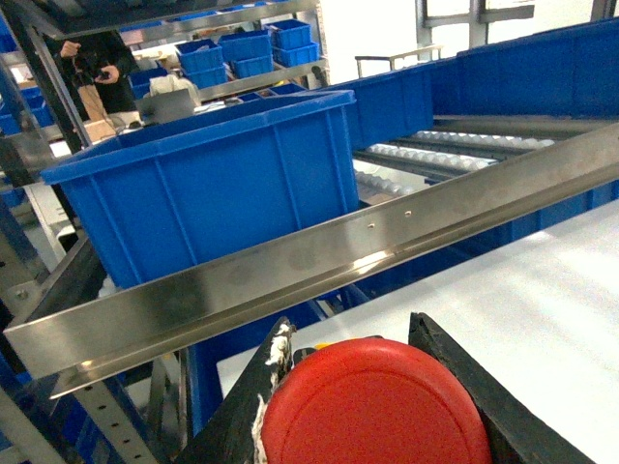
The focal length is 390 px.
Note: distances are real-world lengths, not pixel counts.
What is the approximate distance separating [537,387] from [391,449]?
18.95 inches

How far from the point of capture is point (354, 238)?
52.7 cm

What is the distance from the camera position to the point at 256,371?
0.07 meters

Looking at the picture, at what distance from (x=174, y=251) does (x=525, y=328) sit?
475mm

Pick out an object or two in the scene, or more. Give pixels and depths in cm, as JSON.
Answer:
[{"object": "red button", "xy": [372, 405], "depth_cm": 6.6}, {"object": "large blue container", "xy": [213, 185], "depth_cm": 45.0}]

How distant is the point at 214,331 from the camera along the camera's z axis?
485mm

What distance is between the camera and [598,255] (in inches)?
25.34

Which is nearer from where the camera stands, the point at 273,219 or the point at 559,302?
the point at 273,219

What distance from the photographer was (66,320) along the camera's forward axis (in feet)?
1.38

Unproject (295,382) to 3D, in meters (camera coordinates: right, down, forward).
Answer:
(-0.004, 0.024, 0.068)

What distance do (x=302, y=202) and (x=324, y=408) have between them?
0.44 metres

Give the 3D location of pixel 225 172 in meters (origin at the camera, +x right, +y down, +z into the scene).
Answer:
(-0.107, -0.082, 0.449)

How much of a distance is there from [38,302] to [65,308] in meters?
0.03

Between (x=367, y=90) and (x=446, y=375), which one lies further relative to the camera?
(x=367, y=90)

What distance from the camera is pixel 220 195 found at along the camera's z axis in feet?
1.50

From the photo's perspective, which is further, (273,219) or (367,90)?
(367,90)

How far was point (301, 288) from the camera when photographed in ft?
1.72

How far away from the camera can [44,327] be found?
41.8 cm
